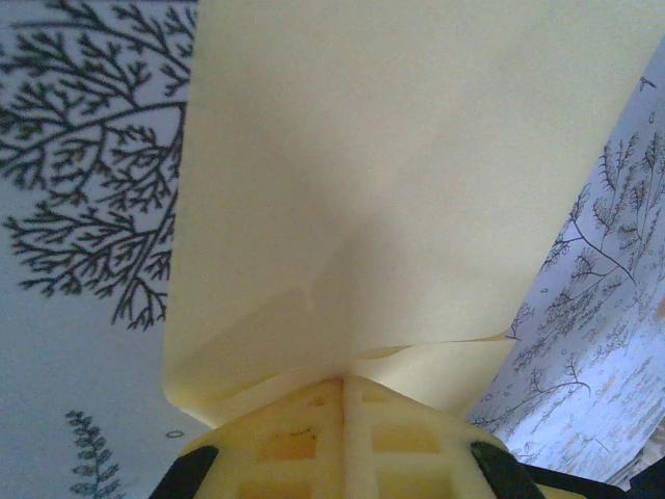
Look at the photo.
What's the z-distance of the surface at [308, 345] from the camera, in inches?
3.2 inches
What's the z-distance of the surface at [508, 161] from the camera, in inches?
3.5 inches
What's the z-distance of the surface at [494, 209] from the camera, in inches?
3.7 inches
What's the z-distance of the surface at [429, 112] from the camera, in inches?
2.8 inches
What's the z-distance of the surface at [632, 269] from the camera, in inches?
6.9 inches
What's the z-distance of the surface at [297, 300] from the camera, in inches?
2.9 inches
